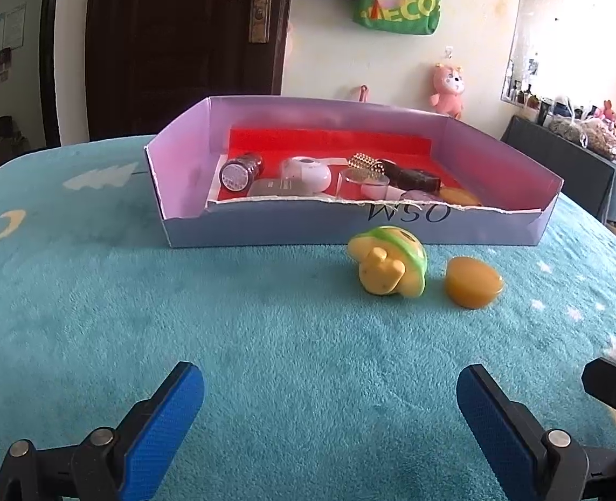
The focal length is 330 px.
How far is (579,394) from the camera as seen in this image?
11.9 centimetres

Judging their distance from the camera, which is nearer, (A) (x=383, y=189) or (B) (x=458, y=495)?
(B) (x=458, y=495)

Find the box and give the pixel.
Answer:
[353,230]

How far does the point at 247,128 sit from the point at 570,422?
1.283ft

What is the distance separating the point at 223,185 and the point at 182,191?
0.05 meters

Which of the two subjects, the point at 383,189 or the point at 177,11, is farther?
the point at 177,11

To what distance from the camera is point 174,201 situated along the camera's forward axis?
0.696 feet

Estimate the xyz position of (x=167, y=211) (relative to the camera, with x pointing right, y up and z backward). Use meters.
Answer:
(-0.087, 0.025, -0.193)

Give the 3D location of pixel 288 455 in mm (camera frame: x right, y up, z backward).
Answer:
(-8, -72, -101)

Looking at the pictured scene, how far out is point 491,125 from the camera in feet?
4.33

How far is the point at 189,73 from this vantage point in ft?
2.98

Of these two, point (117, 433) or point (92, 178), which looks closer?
point (117, 433)

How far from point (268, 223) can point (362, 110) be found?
0.813 feet

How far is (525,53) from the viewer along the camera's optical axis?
1.11 metres

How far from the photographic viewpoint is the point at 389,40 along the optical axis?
43.02 inches

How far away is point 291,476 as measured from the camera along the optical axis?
9.5 centimetres

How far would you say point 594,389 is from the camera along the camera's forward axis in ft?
0.32

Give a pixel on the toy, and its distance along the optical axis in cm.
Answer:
(389, 268), 15.8 cm

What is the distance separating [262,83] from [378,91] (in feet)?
1.77
